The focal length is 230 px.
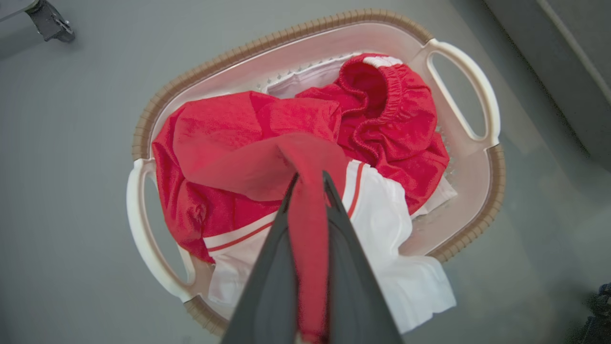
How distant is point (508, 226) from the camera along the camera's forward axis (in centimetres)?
34.6

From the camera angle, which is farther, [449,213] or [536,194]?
[536,194]

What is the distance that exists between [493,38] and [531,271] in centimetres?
39.7

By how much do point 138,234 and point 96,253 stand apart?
0.814 ft

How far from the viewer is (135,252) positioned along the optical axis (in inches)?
12.39

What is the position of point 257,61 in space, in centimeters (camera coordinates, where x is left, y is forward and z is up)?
(4.7, 22.3, 9.8)

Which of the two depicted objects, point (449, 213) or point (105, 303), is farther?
point (105, 303)

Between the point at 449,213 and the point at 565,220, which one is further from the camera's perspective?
the point at 565,220

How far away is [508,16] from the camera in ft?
1.157

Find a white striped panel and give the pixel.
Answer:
[382, 214]

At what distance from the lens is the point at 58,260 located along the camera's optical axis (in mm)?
306

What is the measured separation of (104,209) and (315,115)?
1.083 feet

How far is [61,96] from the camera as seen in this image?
344 mm

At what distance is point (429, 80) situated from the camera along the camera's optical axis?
0.237m

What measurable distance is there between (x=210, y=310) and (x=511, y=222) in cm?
42.7

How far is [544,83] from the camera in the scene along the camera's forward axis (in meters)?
0.361

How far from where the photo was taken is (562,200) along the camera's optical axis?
0.357 m

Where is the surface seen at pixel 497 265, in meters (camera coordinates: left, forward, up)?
(-0.284, 0.335, -0.152)
